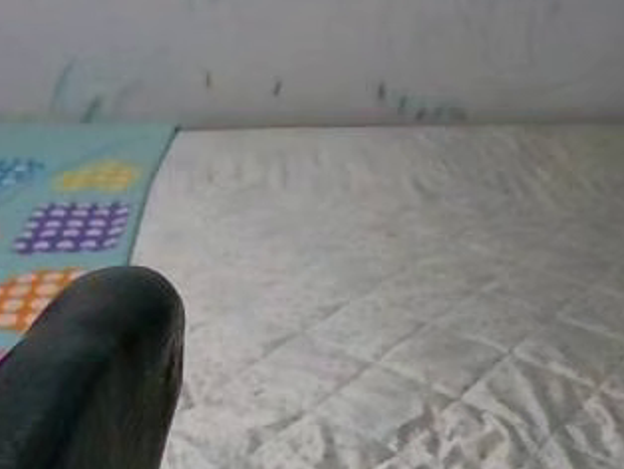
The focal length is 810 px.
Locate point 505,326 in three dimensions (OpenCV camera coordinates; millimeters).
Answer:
(208, 100, 848)

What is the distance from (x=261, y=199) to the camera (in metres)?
1.151

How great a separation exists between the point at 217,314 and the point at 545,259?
1.329ft

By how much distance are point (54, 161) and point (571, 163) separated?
79.8 cm

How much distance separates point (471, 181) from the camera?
1.205 metres

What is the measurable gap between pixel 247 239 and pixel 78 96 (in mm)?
536

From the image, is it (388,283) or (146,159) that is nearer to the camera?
(388,283)

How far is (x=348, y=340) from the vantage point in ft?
2.738

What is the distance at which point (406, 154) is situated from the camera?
130.8 cm

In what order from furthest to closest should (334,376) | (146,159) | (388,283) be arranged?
(146,159) → (388,283) → (334,376)

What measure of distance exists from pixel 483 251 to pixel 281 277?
256 mm

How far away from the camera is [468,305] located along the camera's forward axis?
2.911 feet

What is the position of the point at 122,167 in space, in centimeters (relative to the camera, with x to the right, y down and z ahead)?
(-27.9, -9.7, 124.0)

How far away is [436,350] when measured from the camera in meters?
0.810

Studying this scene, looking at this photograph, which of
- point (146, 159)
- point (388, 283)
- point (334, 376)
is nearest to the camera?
point (334, 376)

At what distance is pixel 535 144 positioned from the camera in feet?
4.411

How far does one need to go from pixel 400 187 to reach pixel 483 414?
0.519 meters

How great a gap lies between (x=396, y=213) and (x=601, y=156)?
417 mm

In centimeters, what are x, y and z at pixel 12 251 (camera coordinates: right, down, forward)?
(-35.8, 2.2, 101.2)

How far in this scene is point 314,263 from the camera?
982 mm

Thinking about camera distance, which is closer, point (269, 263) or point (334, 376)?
point (334, 376)

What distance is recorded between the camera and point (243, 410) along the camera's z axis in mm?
738
